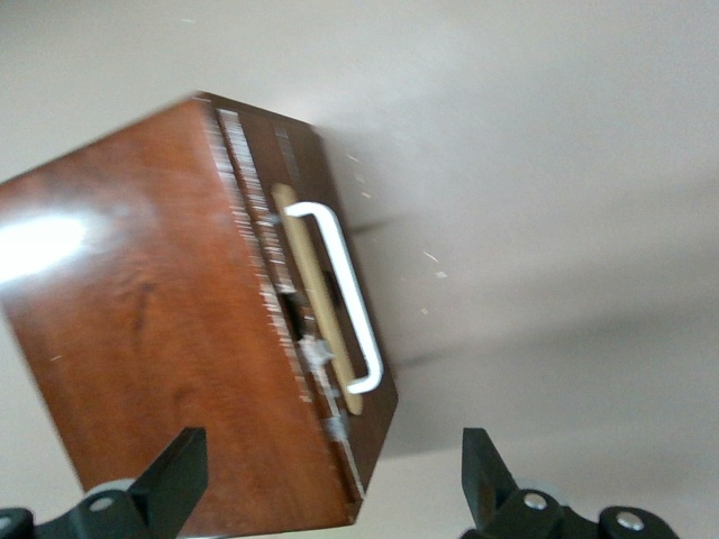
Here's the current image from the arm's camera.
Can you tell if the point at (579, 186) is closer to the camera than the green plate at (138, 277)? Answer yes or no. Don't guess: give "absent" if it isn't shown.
absent
Locate the box with one point. Don't guess: give "absent" if it isn't shown.
(147, 337)
